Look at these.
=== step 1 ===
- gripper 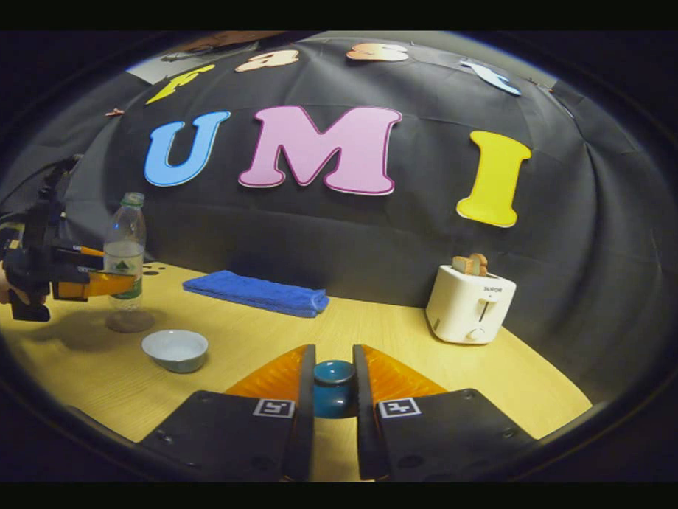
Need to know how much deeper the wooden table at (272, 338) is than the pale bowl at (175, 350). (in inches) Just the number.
5.0
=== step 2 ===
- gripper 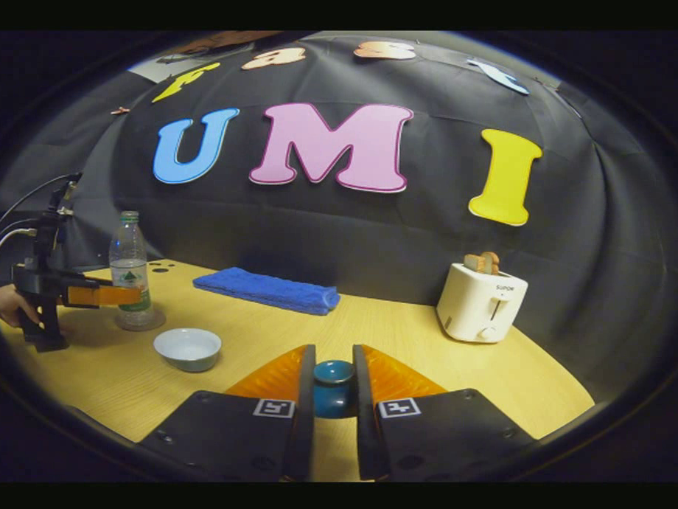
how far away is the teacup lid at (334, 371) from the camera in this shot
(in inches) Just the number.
4.3
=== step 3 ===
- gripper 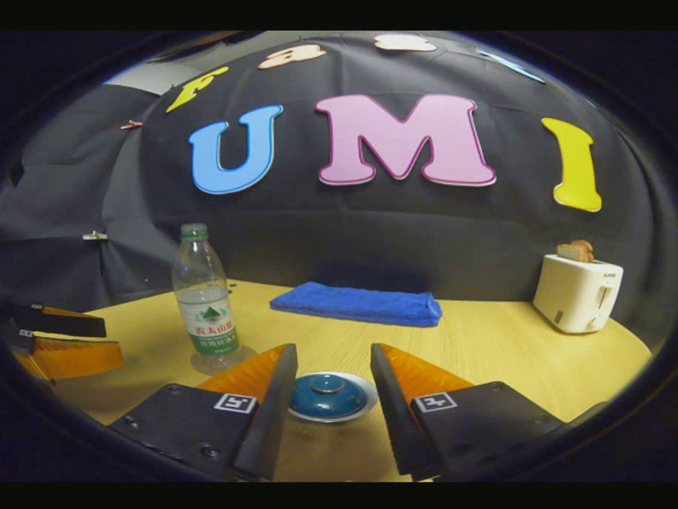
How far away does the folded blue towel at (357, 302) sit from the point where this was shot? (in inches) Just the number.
18.1
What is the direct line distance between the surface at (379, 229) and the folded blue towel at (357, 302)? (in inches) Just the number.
7.0
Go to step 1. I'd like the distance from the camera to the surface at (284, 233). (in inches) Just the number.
21.8
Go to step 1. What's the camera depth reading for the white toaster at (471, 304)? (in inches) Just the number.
12.6
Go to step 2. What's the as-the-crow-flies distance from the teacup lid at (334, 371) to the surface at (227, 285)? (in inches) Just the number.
18.3
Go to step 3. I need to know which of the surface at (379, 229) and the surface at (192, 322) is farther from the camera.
surface at (379, 229)
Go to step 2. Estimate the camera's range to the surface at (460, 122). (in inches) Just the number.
16.8
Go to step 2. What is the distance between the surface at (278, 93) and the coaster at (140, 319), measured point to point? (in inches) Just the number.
27.1
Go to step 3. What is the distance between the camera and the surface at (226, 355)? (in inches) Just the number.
9.2
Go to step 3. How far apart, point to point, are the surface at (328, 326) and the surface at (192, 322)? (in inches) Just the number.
9.4
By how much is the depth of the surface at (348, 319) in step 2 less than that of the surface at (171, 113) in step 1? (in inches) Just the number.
2.7
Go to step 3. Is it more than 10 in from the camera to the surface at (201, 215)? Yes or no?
yes
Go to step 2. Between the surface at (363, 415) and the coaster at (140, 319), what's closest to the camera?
surface at (363, 415)
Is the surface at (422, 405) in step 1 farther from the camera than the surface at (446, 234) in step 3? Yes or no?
no
